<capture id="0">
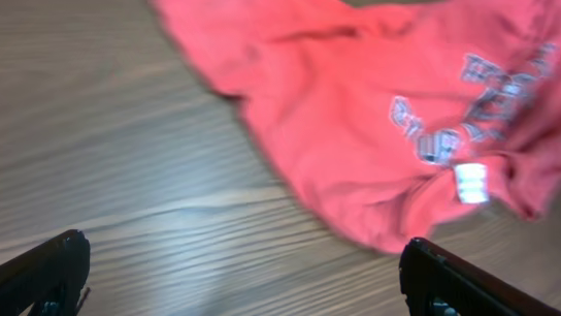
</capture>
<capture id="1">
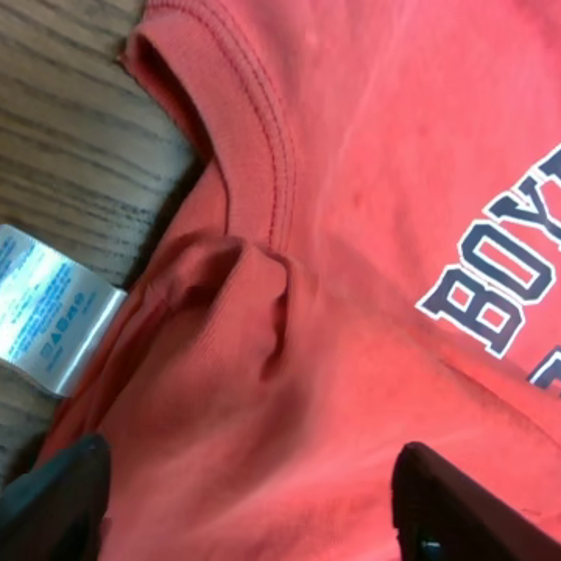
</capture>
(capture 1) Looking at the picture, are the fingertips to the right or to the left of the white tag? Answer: right
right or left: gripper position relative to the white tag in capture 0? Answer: left
